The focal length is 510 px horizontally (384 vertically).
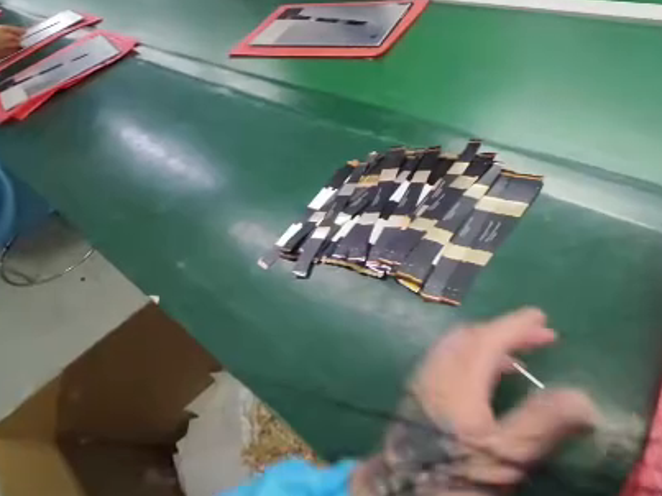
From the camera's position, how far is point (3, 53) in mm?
1029

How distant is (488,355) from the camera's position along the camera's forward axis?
299mm

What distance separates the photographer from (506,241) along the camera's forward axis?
42.5 centimetres

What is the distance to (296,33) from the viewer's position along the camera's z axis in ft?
2.371

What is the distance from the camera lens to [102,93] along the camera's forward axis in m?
0.805

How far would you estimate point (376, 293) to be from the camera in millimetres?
443
